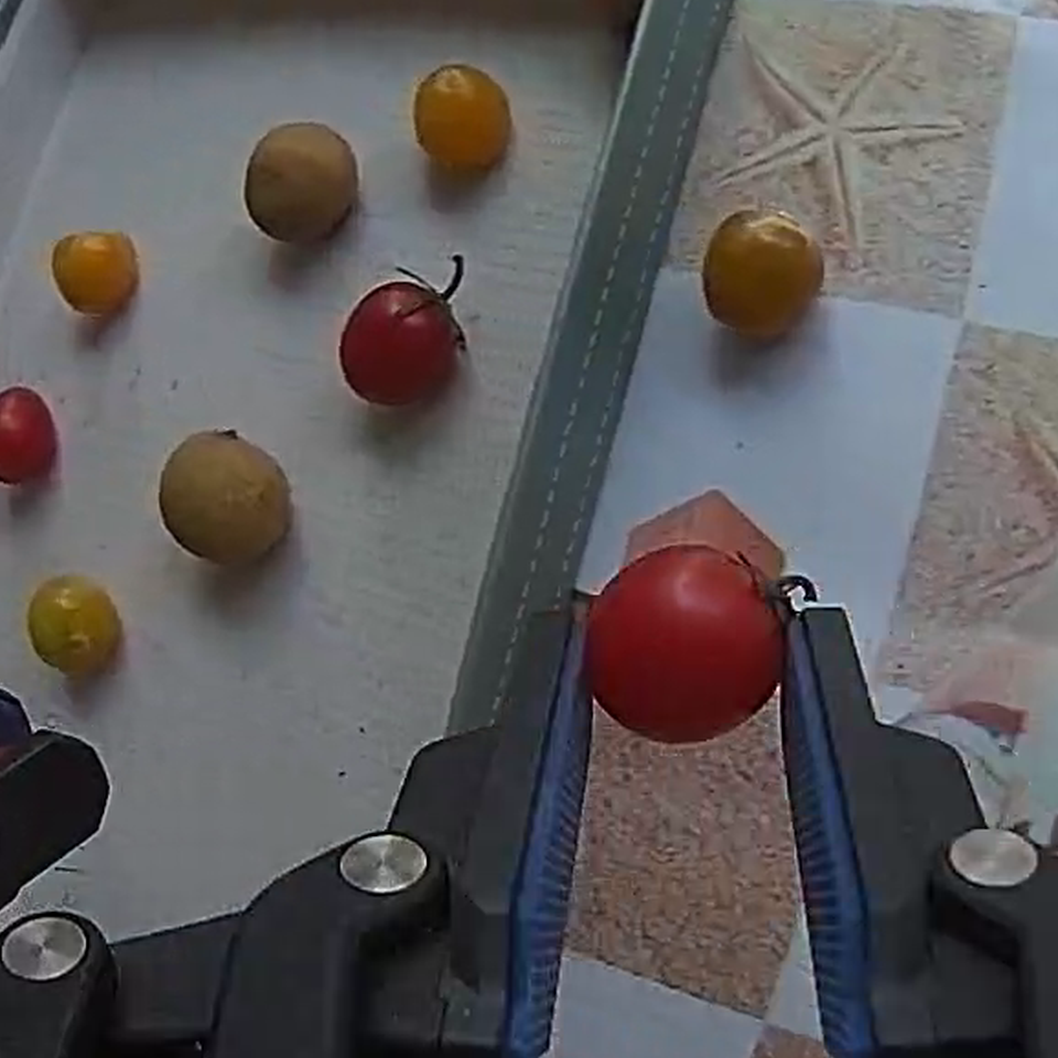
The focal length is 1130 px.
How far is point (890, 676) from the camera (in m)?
0.179
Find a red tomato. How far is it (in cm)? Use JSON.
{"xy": [681, 632], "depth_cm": 11.7}
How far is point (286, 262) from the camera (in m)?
0.241
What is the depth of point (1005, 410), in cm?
18.5
